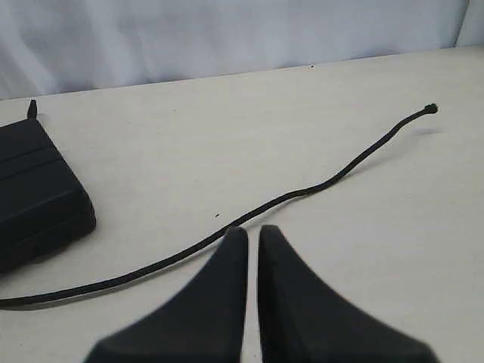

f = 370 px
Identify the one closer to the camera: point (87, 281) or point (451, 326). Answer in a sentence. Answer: I'd say point (451, 326).
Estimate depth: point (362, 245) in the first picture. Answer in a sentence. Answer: The camera is 344 millimeters from point (362, 245) in the first picture.
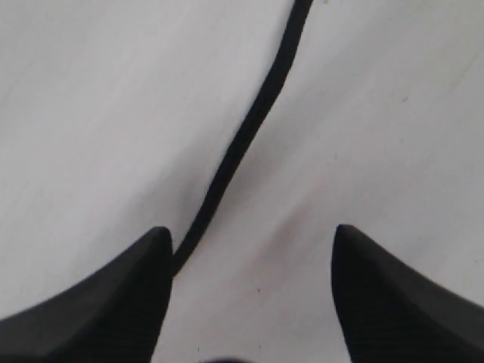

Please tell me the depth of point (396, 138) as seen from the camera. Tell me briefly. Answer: 170 millimeters from the camera.
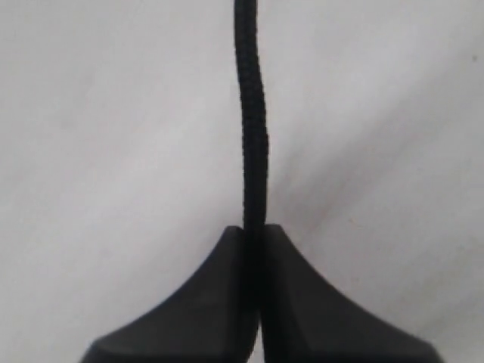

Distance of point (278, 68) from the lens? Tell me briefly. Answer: Around 148 millimeters.
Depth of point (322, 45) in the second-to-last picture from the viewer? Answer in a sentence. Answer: It's roughly 164 millimeters from the lens.
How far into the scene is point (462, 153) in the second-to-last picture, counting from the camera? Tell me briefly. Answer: 172 millimeters or so.
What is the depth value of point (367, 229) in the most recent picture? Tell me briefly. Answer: Close to 150 millimeters.
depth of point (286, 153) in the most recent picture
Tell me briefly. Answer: Roughly 152 millimeters.
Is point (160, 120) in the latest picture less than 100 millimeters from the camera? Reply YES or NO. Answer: NO
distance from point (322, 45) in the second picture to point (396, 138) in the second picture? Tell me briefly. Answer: 54 millimeters
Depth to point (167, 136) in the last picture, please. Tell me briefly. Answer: 159 millimeters from the camera.
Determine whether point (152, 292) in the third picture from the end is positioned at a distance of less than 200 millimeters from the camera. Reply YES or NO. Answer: NO
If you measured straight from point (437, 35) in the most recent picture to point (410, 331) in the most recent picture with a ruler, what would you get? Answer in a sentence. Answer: It comes to 115 millimeters.
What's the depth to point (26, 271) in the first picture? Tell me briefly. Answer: 359 millimeters, roughly.
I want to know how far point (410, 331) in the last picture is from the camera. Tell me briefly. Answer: About 151 millimeters from the camera.
